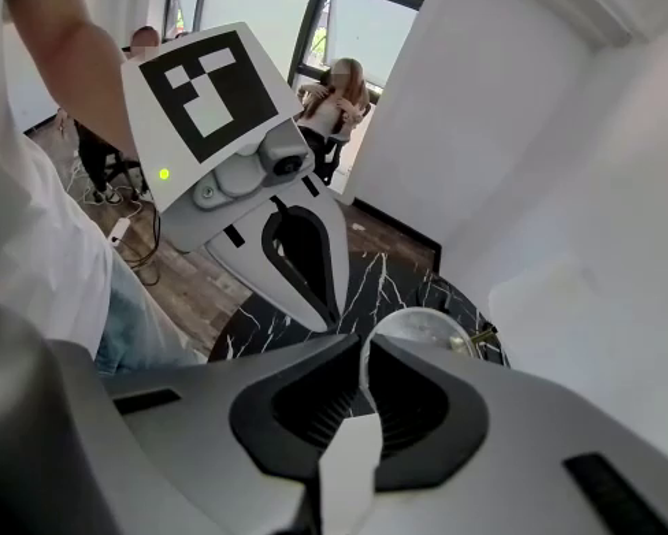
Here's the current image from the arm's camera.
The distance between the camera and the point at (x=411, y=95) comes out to 102.2 cm.
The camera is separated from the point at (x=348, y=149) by 177.0 cm.
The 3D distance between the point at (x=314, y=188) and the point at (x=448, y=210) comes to 171.9 cm.
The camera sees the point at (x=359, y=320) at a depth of 49.8 cm.
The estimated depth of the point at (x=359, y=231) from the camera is 173.9 cm.
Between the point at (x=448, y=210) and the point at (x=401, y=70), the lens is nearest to the point at (x=401, y=70).
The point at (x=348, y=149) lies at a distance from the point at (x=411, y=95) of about 83.5 cm.
